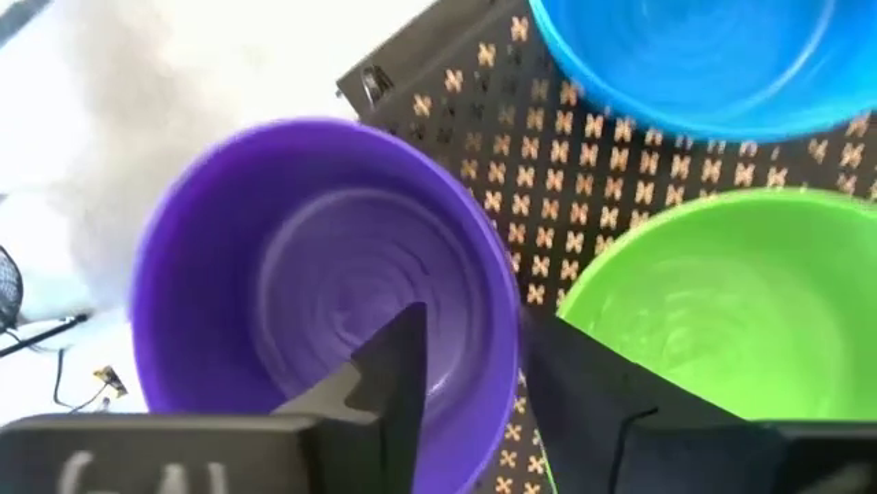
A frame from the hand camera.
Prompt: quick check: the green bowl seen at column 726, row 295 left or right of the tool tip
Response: Right.

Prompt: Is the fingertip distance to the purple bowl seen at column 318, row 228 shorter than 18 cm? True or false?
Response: True.

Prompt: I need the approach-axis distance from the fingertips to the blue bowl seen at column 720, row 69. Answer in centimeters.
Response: 7.2 cm.

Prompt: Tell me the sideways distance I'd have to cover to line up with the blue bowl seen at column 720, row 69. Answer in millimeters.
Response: Right 88 mm.

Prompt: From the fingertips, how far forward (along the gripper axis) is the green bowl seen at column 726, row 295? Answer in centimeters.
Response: 4.5 cm.

